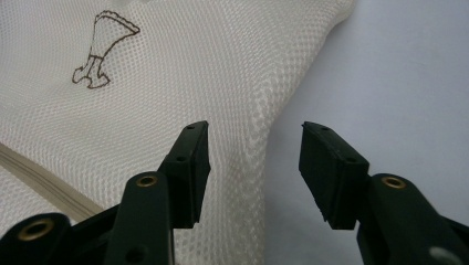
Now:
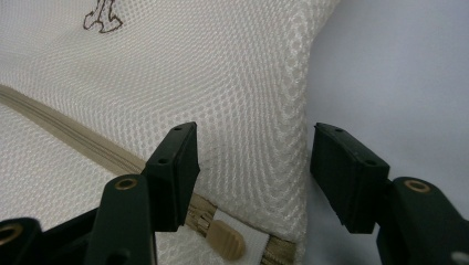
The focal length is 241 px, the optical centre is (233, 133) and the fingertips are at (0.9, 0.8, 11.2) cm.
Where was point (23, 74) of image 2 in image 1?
[9, 126]
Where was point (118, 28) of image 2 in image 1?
[106, 84]
